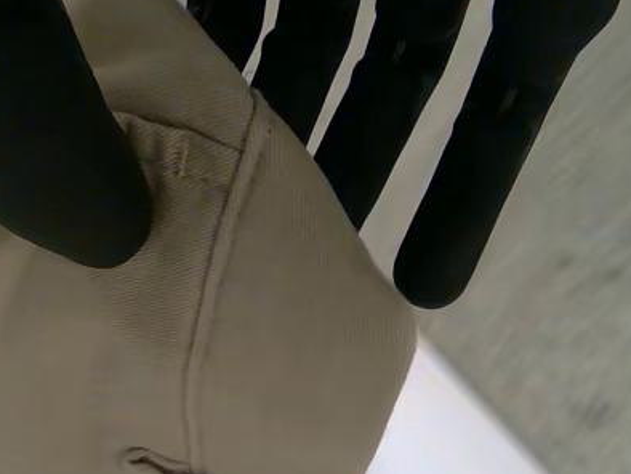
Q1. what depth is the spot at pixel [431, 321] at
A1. It's about 66.4 centimetres away.

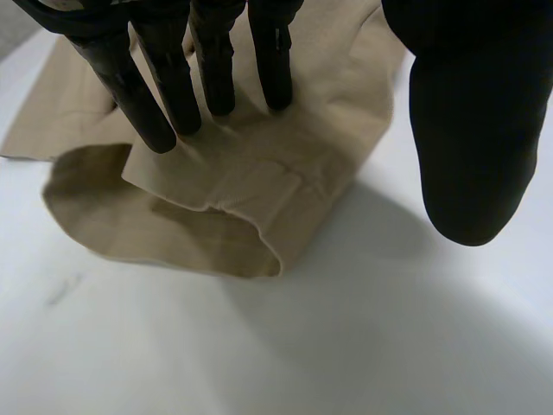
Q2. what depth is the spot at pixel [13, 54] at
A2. It's about 55.7 centimetres away.

